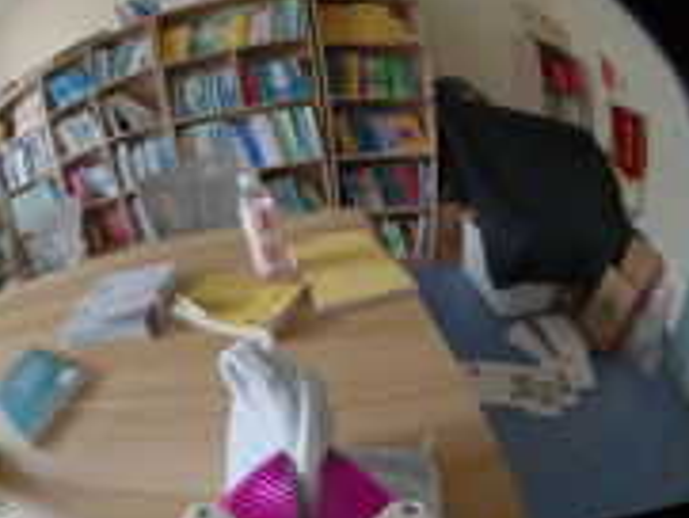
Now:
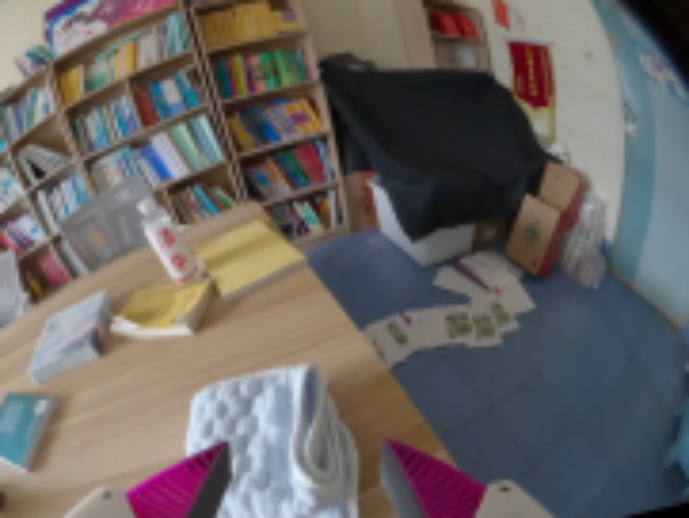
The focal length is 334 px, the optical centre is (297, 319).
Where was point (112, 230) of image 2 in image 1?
[190, 202]
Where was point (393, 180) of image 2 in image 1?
[489, 221]
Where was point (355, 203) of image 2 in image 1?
[443, 235]
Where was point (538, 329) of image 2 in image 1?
[594, 409]
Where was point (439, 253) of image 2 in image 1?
[517, 307]
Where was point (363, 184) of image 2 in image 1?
[456, 218]
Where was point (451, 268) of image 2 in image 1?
[525, 325]
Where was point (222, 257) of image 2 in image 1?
[319, 260]
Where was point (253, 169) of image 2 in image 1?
[349, 175]
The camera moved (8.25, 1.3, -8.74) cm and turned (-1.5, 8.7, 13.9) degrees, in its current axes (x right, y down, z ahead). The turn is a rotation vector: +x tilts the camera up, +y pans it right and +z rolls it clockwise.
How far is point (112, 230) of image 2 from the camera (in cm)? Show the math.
Match in image 1: (190, 202)
Lens distortion: too large to triangulate
Depth by eye ≈ 125.7 cm
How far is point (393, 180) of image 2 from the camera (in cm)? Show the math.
Match in image 1: (489, 221)
Lens distortion: too large to triangulate
Depth by eye ≈ 153.8 cm
